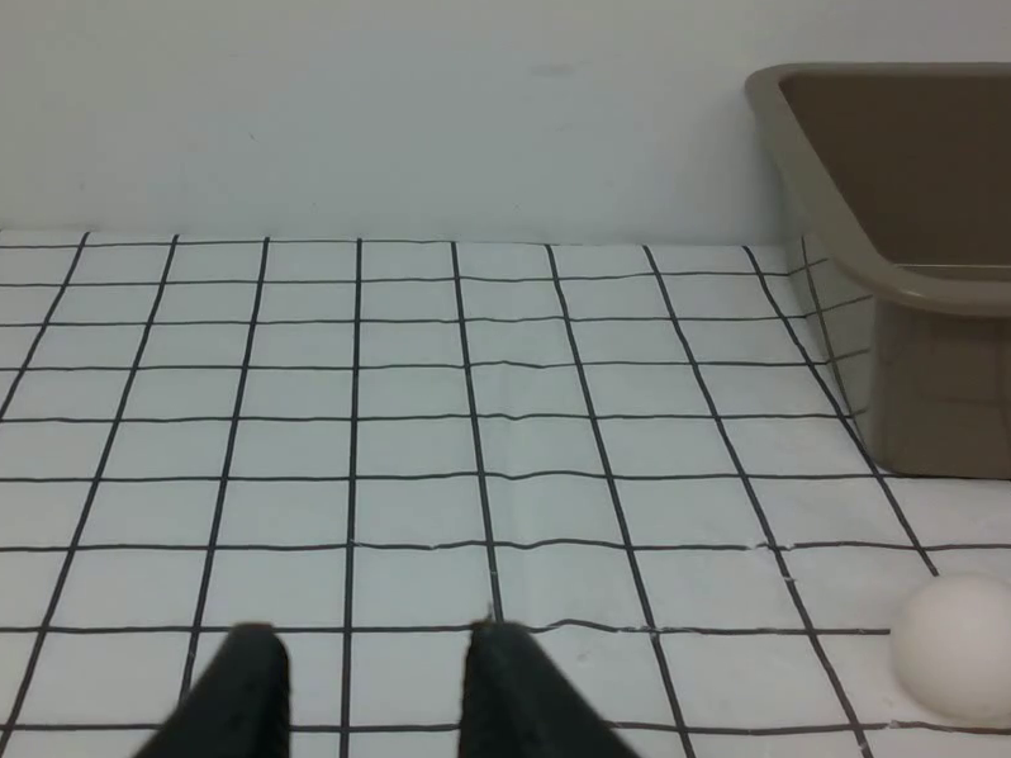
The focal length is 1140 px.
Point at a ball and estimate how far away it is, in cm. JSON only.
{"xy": [971, 647], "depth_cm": 32.9}
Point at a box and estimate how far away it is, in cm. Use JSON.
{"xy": [845, 254], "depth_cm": 40.6}
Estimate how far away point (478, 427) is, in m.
0.439
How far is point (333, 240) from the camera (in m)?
0.571
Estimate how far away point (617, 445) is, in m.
0.428
